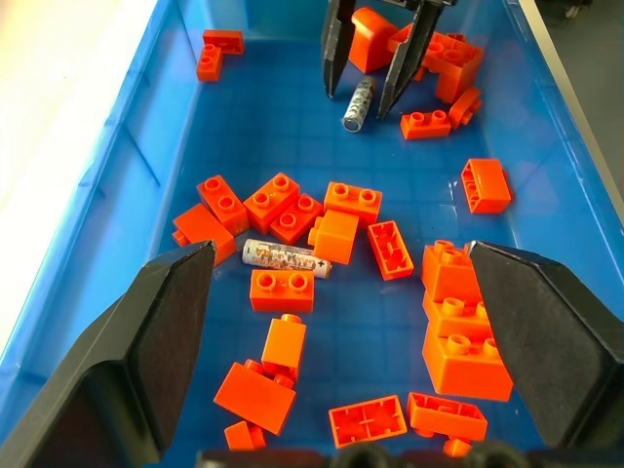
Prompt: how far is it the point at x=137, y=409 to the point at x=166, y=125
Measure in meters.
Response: ~0.197 m

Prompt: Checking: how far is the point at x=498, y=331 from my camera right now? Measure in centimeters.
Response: ~8.8 cm

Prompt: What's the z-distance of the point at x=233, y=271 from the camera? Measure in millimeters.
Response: ~200 mm

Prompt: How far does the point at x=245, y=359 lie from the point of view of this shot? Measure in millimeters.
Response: ~177 mm

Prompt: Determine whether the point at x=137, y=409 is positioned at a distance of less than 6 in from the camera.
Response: yes

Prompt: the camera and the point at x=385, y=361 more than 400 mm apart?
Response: no

